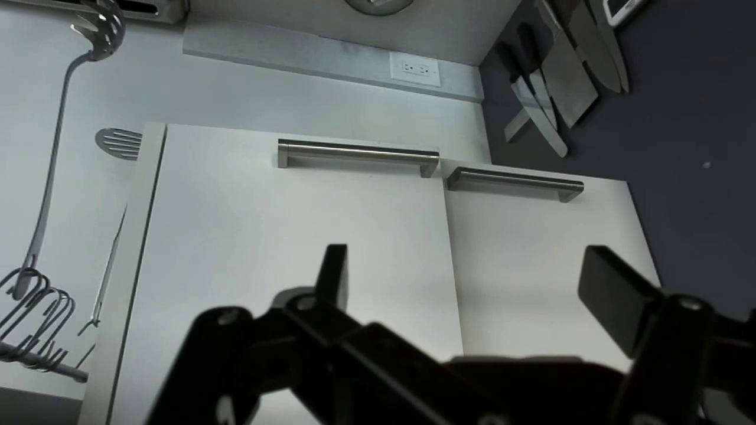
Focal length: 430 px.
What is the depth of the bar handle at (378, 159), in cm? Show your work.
Actual span ~ 18.7 cm
Opposite edges: (278, 153), (437, 164)
Span in the image = sqrt((437 - 278)**2 + (164 - 153)**2) = 159 px
Depth = focal length * actual span / span in the image = 430 * 18.7 / 159 = 50.6 cm
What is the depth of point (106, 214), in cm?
70.3
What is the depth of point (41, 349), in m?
0.599
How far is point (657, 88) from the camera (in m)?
0.585
